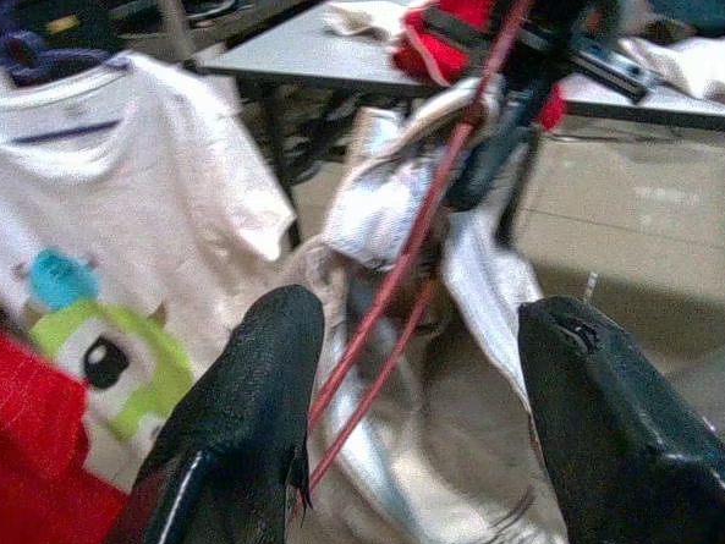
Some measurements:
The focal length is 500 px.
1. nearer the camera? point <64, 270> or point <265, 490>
Point <265, 490>.
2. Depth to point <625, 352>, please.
71mm.
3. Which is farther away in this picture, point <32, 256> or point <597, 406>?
Point <32, 256>, I'd say.
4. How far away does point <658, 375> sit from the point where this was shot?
Somewhere near 68mm.
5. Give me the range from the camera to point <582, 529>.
Roughly 71mm.
